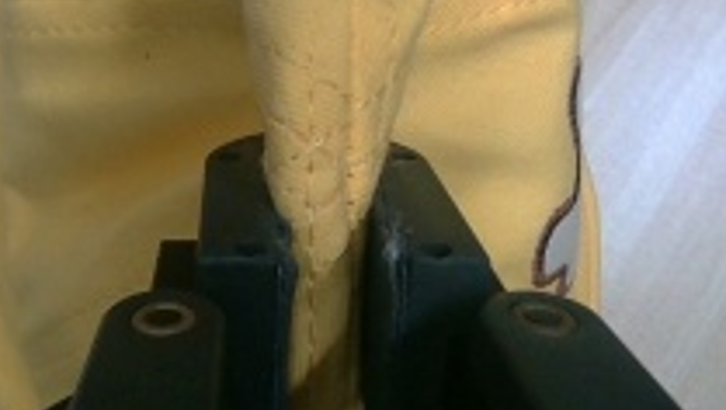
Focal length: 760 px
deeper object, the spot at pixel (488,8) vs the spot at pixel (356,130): spot at pixel (488,8)
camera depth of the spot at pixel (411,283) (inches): 3
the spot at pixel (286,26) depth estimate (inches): 3
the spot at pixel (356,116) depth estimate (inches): 4
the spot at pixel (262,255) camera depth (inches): 3
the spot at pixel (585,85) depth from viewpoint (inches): 10
